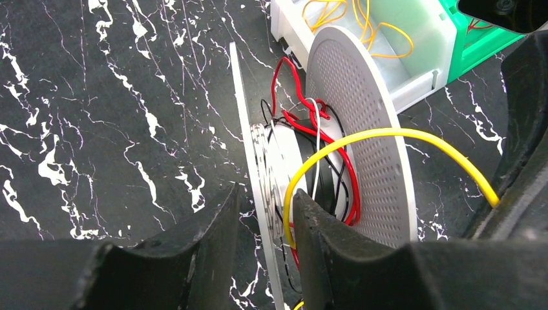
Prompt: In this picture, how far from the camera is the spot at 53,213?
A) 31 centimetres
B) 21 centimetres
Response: A) 31 centimetres

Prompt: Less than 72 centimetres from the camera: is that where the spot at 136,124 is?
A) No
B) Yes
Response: B) Yes

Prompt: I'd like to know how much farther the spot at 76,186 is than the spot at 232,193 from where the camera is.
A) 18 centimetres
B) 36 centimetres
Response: A) 18 centimetres

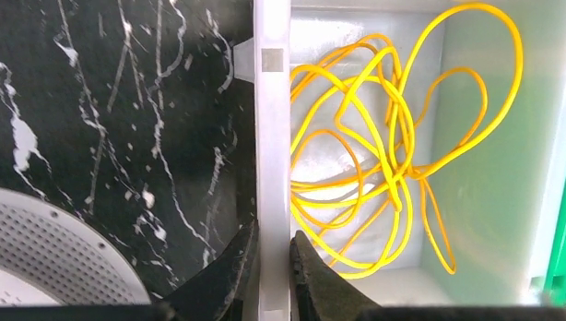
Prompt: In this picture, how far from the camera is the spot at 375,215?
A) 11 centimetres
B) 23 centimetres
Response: B) 23 centimetres

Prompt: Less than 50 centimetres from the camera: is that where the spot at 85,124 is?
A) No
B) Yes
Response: B) Yes

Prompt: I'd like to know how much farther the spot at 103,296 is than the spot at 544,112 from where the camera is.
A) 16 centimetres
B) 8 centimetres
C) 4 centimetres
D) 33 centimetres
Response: B) 8 centimetres

